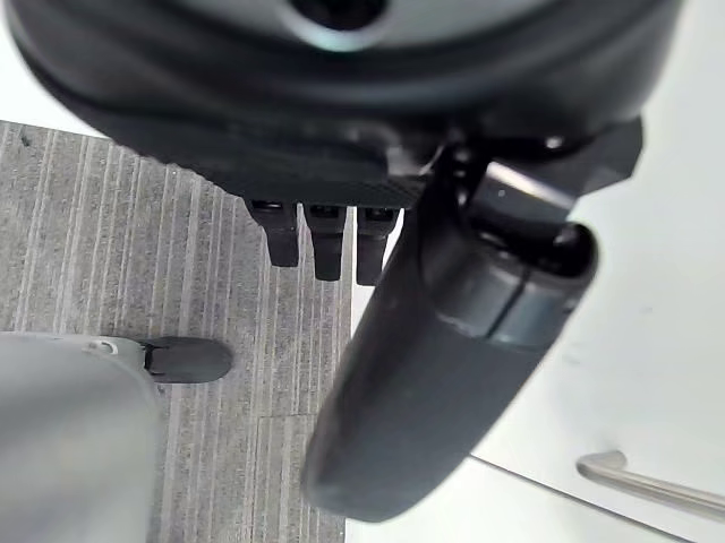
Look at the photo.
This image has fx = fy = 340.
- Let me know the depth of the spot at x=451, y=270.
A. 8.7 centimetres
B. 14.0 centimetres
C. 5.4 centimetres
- C.
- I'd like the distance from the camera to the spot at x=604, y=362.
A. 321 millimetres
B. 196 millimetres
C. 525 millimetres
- B.
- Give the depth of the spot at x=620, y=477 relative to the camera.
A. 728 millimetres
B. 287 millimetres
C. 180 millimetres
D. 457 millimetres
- C.
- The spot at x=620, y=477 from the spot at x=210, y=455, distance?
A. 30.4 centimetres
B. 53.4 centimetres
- B.
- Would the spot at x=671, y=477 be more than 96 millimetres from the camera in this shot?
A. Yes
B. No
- A.
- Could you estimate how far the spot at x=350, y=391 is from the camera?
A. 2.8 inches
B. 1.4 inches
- A.
